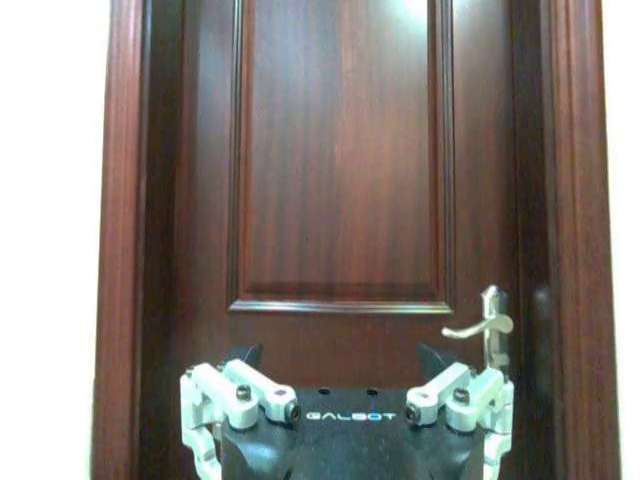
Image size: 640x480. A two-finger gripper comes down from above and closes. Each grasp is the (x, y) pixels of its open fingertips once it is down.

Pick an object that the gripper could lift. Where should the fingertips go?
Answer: [[471, 313], [473, 339]]

